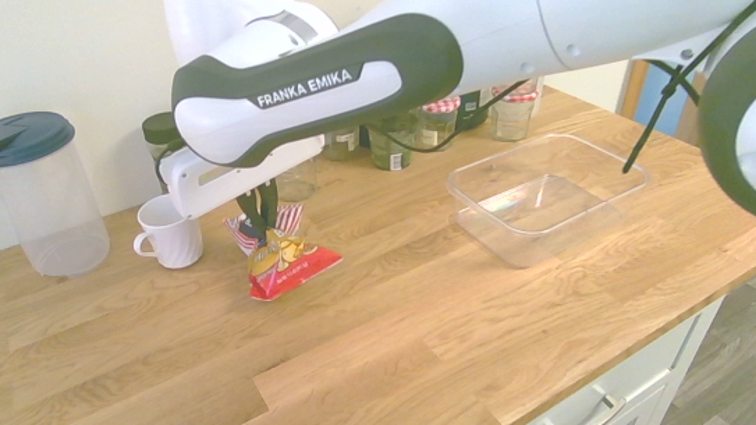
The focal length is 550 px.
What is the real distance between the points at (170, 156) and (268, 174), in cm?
12.3
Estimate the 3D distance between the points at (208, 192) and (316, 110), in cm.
27.5
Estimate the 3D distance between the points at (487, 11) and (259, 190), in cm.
41.6
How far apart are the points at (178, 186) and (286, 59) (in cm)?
26.1
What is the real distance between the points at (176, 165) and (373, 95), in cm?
30.2
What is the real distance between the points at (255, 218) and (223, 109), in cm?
29.4
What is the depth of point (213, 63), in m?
0.435
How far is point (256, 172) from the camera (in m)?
0.656
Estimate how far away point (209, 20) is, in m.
0.498
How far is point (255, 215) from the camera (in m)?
0.704
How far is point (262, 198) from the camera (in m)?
0.698
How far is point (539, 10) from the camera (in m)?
0.314
